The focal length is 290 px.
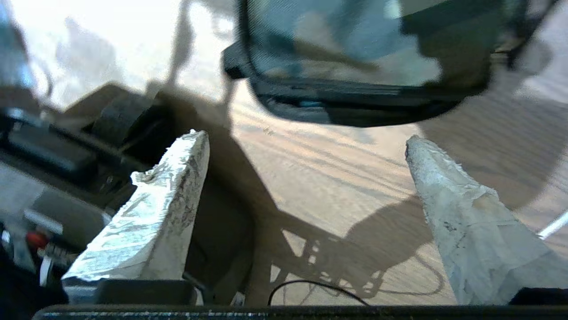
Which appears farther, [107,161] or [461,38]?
[107,161]

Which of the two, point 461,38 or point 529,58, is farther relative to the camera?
point 529,58

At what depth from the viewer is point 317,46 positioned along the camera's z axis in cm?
22.5

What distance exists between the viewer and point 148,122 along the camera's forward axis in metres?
0.449

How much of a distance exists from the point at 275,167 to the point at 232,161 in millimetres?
86

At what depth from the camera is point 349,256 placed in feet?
1.950

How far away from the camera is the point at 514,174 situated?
16.15 inches

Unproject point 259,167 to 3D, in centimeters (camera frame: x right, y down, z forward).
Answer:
(-4.8, 1.1, 53.7)

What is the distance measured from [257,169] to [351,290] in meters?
0.368

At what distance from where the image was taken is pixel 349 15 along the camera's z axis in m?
0.210

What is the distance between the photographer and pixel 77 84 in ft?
1.854

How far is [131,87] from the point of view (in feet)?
1.736

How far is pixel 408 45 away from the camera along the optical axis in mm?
215

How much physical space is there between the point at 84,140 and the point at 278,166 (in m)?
0.295

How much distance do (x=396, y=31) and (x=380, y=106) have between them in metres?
0.056

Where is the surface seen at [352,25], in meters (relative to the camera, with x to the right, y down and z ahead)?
(0.050, -0.102, 0.214)

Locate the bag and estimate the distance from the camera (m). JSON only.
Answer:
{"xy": [364, 54], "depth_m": 0.222}

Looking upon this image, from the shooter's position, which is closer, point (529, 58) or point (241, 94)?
point (529, 58)
